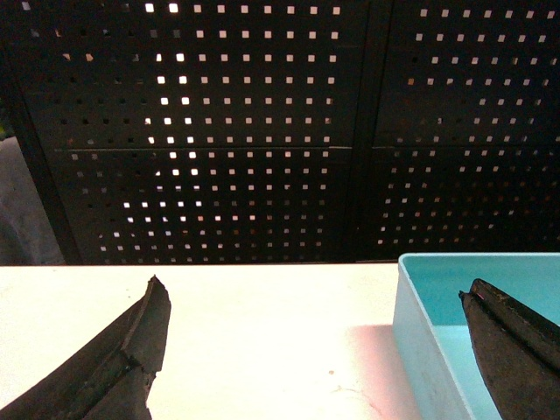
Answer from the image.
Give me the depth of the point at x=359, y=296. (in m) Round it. About 0.48 m.
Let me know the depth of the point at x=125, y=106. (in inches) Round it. About 25 in.
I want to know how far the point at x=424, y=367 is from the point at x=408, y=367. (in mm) About 58 mm.
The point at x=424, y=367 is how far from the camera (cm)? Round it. About 31 cm.
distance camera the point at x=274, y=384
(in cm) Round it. About 37 cm.
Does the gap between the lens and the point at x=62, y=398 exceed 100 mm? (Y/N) N.
